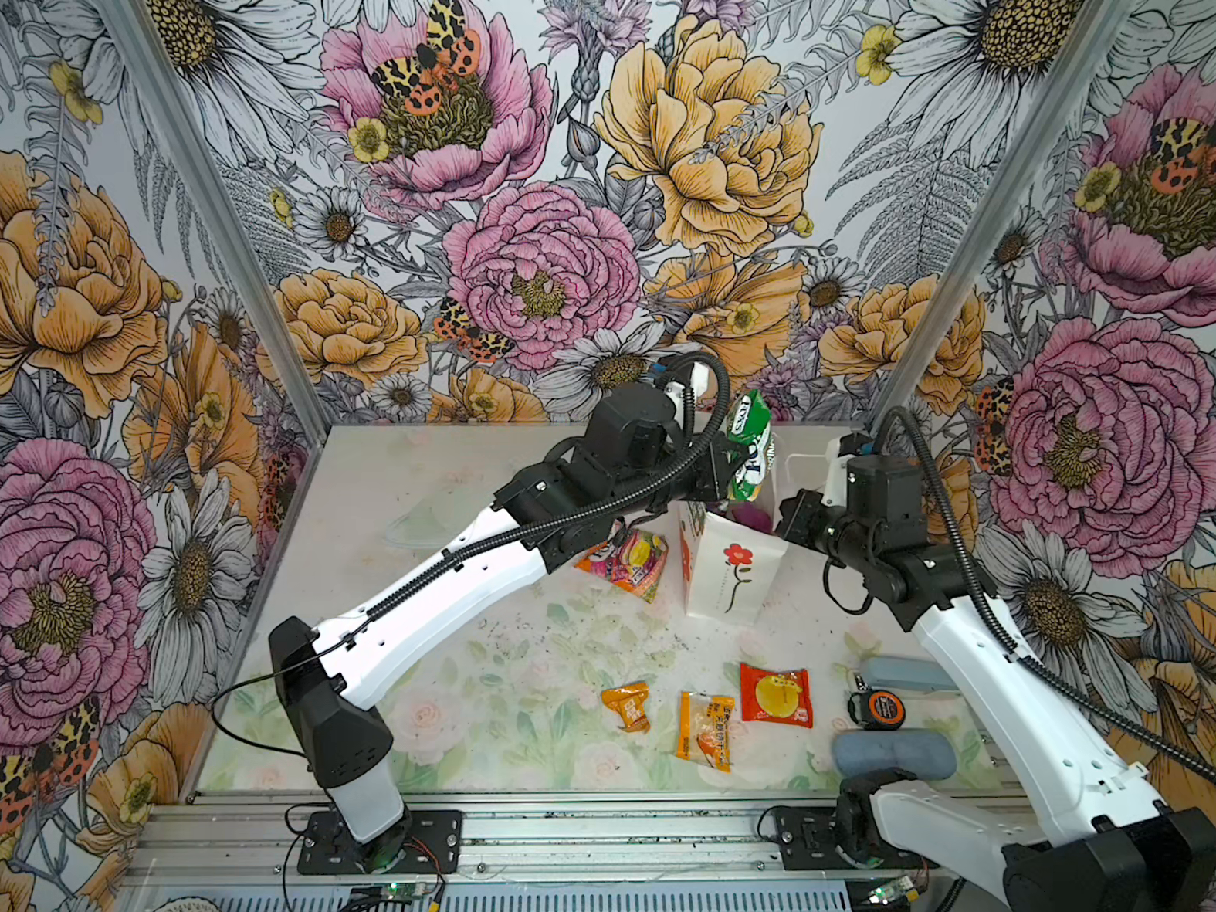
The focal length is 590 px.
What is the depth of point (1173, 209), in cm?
66.6
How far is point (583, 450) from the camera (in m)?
0.51
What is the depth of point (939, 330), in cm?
106.3
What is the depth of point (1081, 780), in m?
0.41
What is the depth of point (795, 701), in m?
0.86
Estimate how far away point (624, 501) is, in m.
0.44
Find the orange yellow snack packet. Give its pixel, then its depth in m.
(704, 722), 0.836 m
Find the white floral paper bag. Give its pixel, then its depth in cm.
(728, 565), 82.0 cm
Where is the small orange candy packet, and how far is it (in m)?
(628, 700), 0.854 m
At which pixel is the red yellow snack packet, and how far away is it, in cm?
(784, 697), 86.3 cm
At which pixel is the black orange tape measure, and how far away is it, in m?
(878, 710), 0.834 m
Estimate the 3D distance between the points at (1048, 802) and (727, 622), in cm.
53.0
